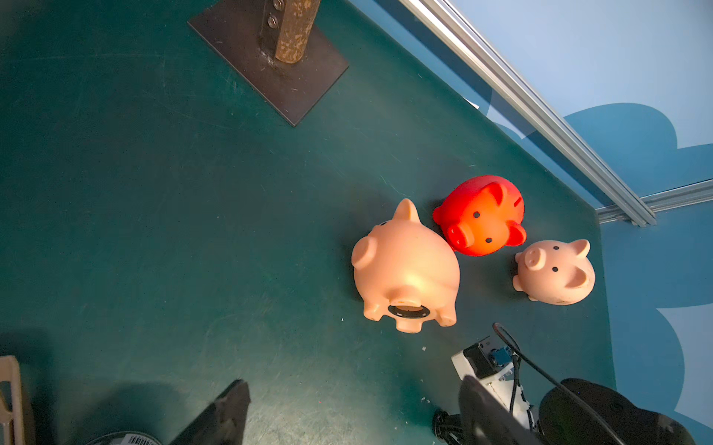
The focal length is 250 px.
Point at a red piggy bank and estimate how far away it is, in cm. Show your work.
Position in the image: (479, 215)
Opposite edges: (469, 179), (490, 252)
Size in pixels = sqrt((490 - 469)^2 + (252 - 179)^2) = 76 px
Physical size ≈ 10.0 cm
Depth = focal length * physical size / size in pixels = 250 * 10.0 / 76 = 32.9 cm
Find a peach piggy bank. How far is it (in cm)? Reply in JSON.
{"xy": [407, 272], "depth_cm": 23.7}
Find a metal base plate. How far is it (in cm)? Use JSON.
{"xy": [293, 85], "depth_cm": 31.1}
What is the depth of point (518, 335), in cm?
43.8
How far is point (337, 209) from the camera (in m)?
0.312
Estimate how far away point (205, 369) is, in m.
0.224
